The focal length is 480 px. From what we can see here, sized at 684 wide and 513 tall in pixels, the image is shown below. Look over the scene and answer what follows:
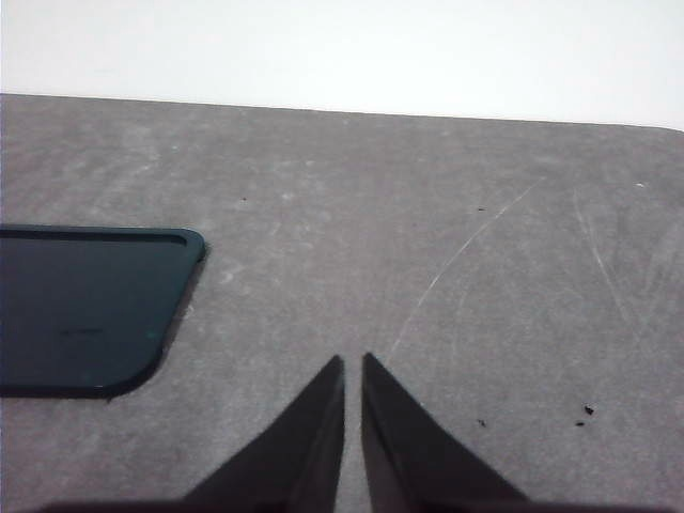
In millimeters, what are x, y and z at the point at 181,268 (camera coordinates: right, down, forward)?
(-121, 10, 346)

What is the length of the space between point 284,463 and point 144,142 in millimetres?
552

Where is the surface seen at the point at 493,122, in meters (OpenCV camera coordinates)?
(0.207, -0.193, 0.701)

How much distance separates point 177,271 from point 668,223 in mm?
442

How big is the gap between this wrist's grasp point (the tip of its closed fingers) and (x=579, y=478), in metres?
0.171

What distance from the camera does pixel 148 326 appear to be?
29.5 cm

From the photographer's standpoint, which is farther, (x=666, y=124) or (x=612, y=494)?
(x=666, y=124)

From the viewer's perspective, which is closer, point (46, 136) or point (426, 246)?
point (426, 246)

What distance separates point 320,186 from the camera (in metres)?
0.488

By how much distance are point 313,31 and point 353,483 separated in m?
0.577

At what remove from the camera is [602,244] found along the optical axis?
421 millimetres

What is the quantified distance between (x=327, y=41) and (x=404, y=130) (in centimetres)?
15.6

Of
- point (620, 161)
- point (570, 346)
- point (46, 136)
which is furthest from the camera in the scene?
point (620, 161)

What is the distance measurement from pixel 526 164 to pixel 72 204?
0.478 meters

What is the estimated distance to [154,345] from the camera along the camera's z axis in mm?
280

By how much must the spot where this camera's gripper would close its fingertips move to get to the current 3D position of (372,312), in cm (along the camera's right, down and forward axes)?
(1.4, 0.9, 20.3)

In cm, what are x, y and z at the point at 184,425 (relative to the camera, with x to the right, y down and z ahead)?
(-8.4, 8.6, 24.3)

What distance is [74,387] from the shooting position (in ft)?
0.831

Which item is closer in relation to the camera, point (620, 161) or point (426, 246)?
point (426, 246)

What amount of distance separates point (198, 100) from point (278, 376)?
529mm

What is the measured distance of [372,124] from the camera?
2.167 ft

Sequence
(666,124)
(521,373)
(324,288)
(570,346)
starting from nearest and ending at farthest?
(521,373), (570,346), (324,288), (666,124)

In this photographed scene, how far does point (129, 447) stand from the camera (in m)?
0.232

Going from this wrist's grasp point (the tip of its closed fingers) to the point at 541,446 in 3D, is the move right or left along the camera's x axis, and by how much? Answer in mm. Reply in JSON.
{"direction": "right", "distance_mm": 95}

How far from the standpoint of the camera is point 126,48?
2.123 feet

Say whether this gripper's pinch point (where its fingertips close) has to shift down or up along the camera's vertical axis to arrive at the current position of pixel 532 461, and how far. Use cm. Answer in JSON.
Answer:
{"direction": "down", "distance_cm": 7.1}

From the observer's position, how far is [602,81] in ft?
2.202
